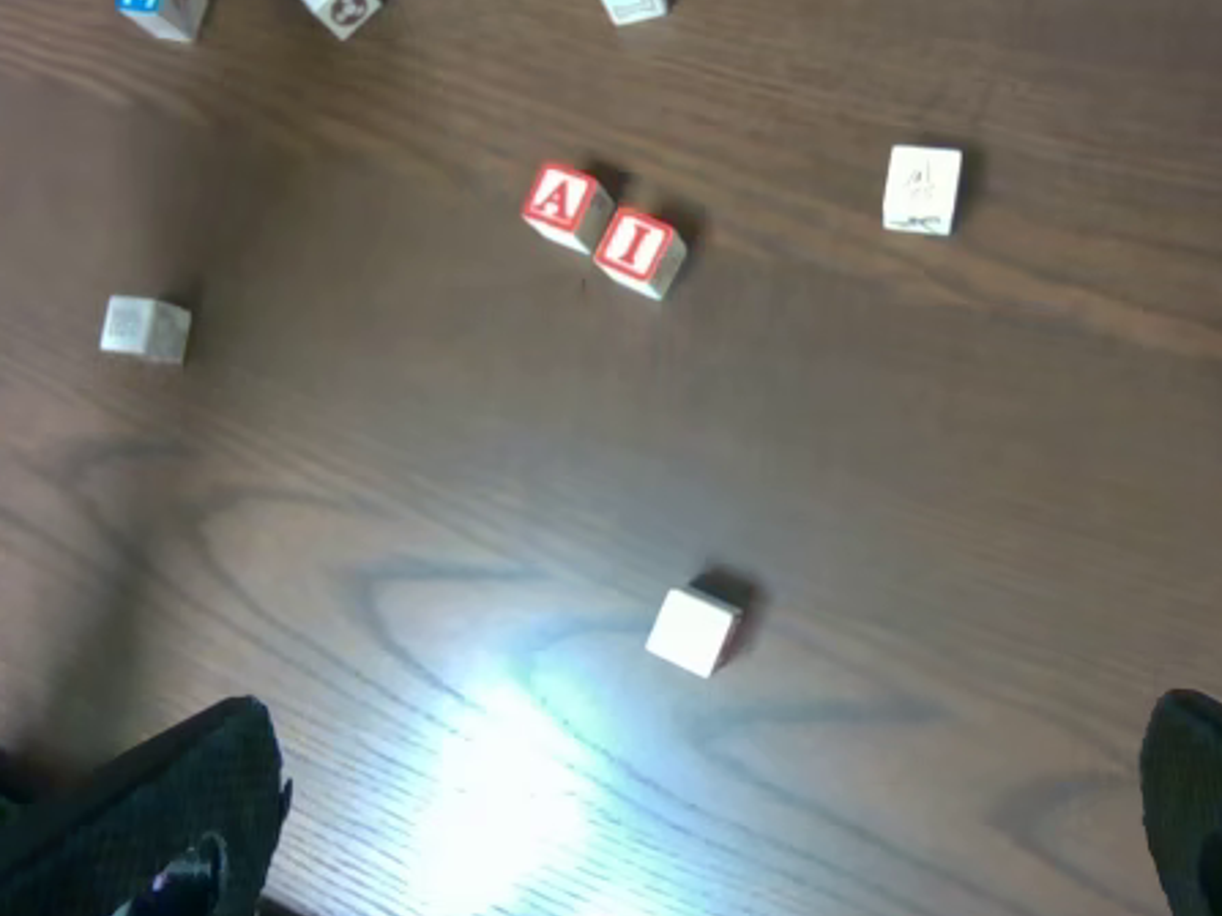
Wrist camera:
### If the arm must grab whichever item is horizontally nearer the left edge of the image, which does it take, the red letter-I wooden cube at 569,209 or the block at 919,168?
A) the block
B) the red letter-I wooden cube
B

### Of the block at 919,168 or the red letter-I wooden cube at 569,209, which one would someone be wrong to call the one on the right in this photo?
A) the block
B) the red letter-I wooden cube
B

